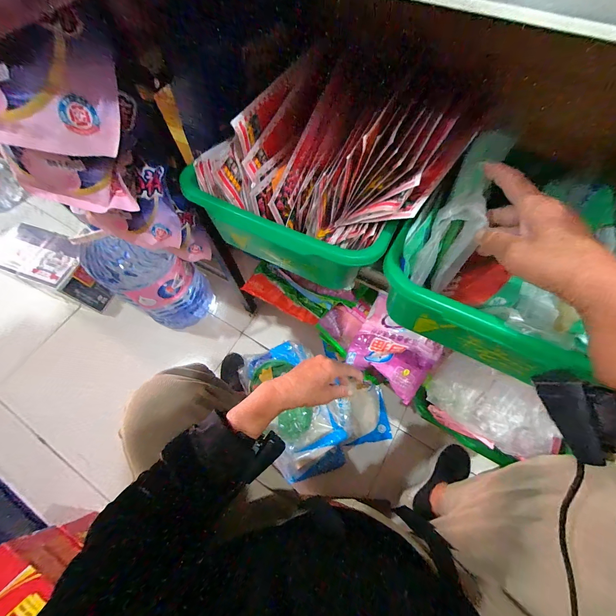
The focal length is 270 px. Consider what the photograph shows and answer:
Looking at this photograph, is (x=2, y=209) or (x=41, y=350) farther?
(x=2, y=209)

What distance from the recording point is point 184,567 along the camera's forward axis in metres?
0.29

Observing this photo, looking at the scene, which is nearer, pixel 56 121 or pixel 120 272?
pixel 56 121

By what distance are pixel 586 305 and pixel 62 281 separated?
3.706 ft

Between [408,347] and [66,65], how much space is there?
579 mm

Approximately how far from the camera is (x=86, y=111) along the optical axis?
10.31 inches

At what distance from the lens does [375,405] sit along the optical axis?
32.82 inches

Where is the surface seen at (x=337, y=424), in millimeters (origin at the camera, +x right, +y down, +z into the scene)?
(84, 334, 768)

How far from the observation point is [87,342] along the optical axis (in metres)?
1.06

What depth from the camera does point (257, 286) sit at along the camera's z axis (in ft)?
2.42

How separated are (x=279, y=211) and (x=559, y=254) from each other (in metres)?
0.30

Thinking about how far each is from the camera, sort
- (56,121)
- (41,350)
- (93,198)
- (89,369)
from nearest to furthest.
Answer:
(56,121), (93,198), (41,350), (89,369)

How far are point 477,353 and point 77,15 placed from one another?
0.53 m

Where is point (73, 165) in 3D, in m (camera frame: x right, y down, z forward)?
(-0.273, -0.166, 0.312)

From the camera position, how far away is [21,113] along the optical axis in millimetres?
245

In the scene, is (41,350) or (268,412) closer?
(268,412)

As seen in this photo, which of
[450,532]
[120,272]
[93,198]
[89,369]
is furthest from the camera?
[89,369]

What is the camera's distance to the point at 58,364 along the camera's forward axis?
0.99 m

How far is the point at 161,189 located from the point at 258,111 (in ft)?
0.59

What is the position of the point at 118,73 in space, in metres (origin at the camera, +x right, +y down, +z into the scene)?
(-0.191, -0.237, 0.271)

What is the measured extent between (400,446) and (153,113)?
3.025 ft

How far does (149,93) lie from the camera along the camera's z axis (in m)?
0.32

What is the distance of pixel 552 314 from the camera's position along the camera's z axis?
287mm
